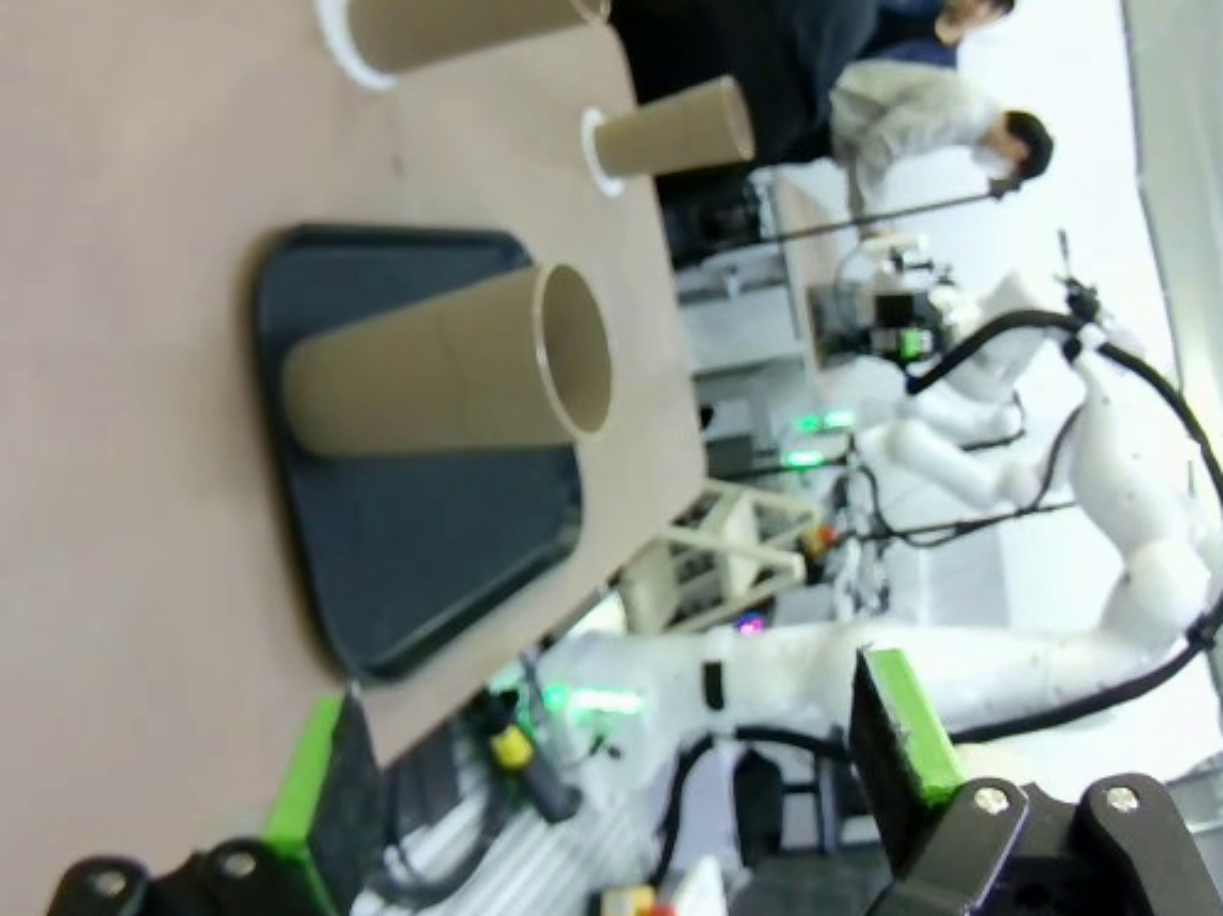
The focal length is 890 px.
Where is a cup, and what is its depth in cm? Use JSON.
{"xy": [495, 365], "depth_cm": 38.9}
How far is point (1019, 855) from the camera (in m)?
0.08
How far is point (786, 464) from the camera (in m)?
2.45
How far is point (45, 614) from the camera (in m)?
0.31
